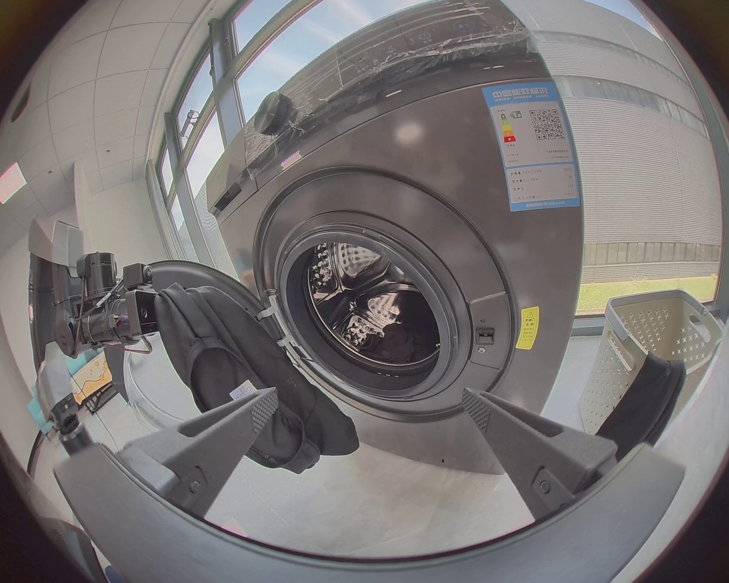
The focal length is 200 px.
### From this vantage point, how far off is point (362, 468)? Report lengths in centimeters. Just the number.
45.4

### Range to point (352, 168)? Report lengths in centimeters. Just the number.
18.7

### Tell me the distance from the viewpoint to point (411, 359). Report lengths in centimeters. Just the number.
40.8

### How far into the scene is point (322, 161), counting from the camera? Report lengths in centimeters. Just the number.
19.5

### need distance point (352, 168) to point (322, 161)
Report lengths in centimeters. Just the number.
3.9

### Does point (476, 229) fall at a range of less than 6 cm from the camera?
No

